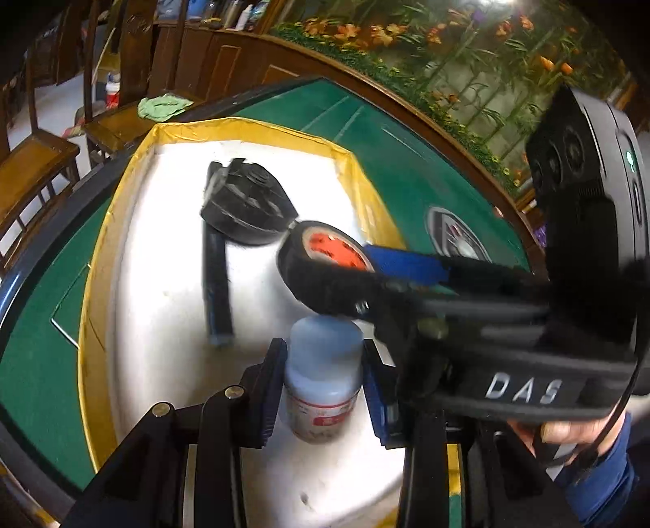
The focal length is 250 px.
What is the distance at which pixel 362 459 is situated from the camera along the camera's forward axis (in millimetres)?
124

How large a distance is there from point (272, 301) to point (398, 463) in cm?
14.1

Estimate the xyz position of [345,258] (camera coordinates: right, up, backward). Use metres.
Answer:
(0.014, 0.012, -0.138)

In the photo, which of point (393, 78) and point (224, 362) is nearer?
point (224, 362)

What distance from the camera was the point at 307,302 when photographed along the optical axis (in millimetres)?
102

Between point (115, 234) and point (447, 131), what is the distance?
4.716 feet

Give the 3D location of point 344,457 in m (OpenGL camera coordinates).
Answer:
(0.014, -0.106, -0.120)

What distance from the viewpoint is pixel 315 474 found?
0.108 meters

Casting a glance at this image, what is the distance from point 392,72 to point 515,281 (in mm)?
1354

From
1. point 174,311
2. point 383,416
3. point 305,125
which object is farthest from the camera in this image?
point 305,125

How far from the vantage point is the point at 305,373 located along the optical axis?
86mm

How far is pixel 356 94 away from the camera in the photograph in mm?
526

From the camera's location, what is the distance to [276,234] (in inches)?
6.22

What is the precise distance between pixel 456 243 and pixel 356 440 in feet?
1.031

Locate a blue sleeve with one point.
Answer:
(605, 475)

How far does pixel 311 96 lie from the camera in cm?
38.5

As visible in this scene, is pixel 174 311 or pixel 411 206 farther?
pixel 411 206

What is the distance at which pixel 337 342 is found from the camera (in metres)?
0.092
